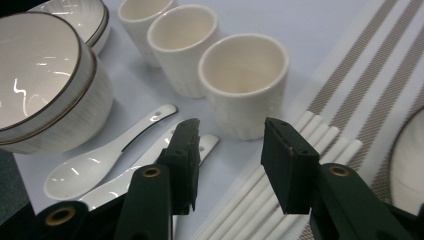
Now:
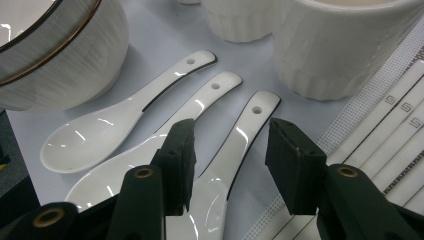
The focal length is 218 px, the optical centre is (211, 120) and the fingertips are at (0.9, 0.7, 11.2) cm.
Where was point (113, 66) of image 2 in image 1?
[100, 119]
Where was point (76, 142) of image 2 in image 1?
[71, 176]
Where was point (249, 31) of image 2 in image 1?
[199, 91]
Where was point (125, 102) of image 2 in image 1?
[109, 144]
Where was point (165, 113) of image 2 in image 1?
[139, 152]
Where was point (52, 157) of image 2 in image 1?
[53, 188]
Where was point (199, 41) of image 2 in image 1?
[165, 96]
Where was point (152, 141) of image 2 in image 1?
[129, 172]
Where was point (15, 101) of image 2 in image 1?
[27, 148]
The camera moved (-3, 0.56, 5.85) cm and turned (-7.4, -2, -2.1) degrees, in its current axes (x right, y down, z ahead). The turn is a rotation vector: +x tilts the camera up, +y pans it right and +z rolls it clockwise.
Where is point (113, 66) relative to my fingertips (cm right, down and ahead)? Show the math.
In image 1: (100, 119)
Lens distortion: small
Without the rotation = (100, 119) rotated by (7.4, 2, 2.1) degrees = (109, 87)
Disparity in y = 87 - 66 = 21 px
Pixels from centre = 87 - 120 = -33 px
Depth = (focal length * move down - pixels from centre * move ahead) / disparity = (218 * 0.56 - (-33) * 5.85) / 21 = (122.08 - (-193.05)) / 21 = 315.13 / 21 = 15.0 cm
Right of the camera = (x - centre x) * depth / focal length = (113 - 211) * 15.0 / 218 = -6.7 cm
Down from the camera = (y - centre y) * depth / focal length = (66 - 120) * 15.0 / 218 = -3.7 cm
Offset = (right, down, depth) - fingertips = (-6.7, -3.7, 15.0) - (0.9, 0.7, 11.2) = (-7.6, -4.4, 3.8) cm
If I closed now, would that point be between the fingertips? no
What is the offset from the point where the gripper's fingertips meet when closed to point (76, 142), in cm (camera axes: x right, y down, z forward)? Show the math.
In image 1: (71, 176)
Lens distortion: small
Without the rotation = (71, 176) rotated by (7.4, 2, 2.1) degrees = (83, 141)
Disparity in x = 83 - 76 = 7 px, too small to triangulate
Estimated depth ~ 14.2 cm
Right of the camera = (x - centre x) * depth / focal length = (76 - 211) * 14.2 / 218 = -8.8 cm
Down from the camera = (y - centre y) * depth / focal length = (142 - 120) * 14.2 / 218 = 1.4 cm
Offset = (right, down, depth) - fingertips = (-8.8, 1.4, 14.2) - (0.9, 0.7, 11.2) = (-9.7, 0.7, 3.0) cm
If I closed now, would that point be between the fingertips? no
